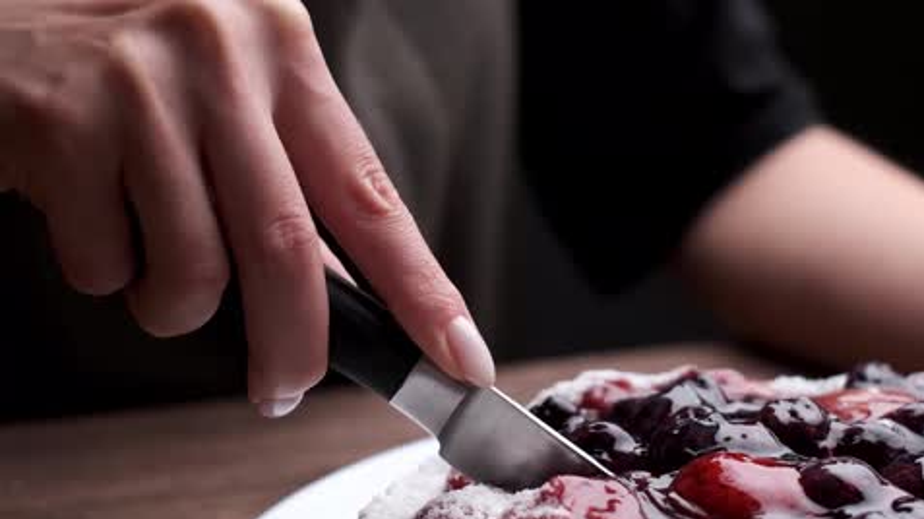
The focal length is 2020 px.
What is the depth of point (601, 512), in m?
0.44
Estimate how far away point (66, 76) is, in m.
0.46
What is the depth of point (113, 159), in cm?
45.0
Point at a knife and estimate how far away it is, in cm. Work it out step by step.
Pixel: (446, 399)
Opposite edges: (330, 316), (613, 475)
Size in pixels = √((613 − 330)² + (475 − 316)²) = 325 px
True size ≈ 7.6 cm
Depth = focal length × true size / size in pixels = 2020 × 7.6 / 325 = 47.2 cm
